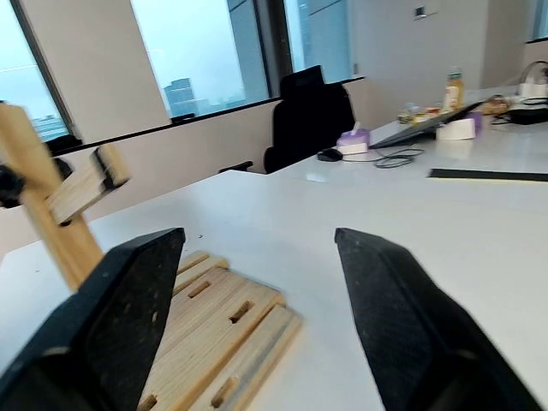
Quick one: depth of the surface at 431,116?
About 101.6 centimetres.
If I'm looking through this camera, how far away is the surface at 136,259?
About 7.1 centimetres.
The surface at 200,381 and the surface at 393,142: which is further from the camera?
The surface at 393,142.
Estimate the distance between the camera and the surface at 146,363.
About 7.5 centimetres.
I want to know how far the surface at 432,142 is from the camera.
About 82.7 centimetres.
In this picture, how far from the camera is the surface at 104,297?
About 6.0 centimetres.
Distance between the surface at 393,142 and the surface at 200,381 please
About 89.1 centimetres.
